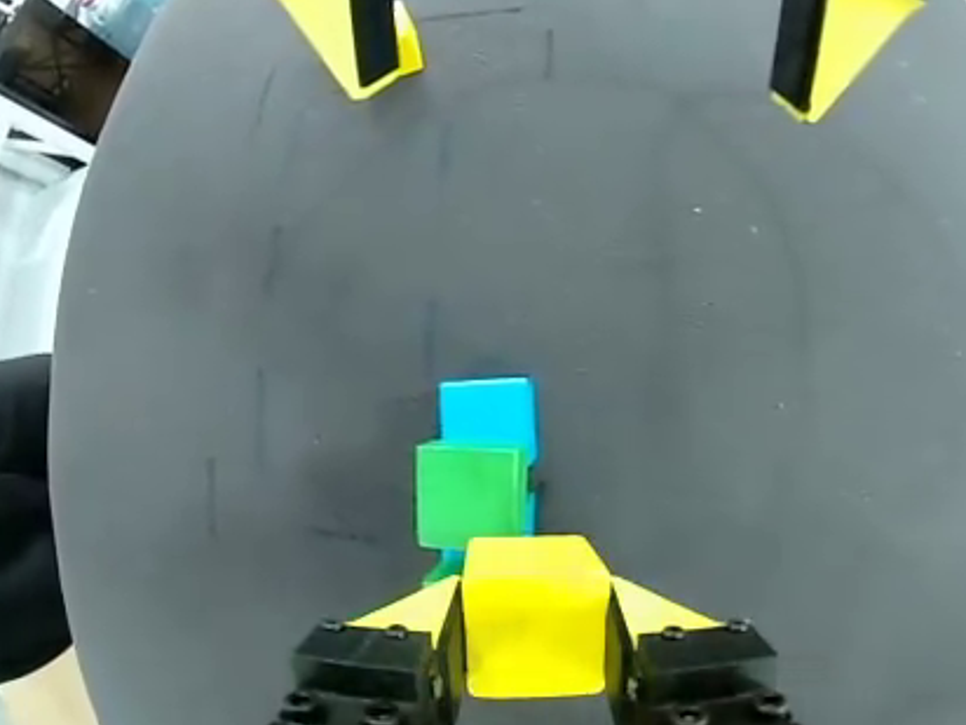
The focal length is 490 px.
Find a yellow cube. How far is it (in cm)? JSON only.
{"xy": [535, 587], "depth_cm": 10.1}
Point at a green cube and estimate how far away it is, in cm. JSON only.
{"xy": [472, 486], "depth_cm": 13.8}
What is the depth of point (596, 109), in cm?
19.9
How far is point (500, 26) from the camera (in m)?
0.20
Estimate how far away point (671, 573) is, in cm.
18.9
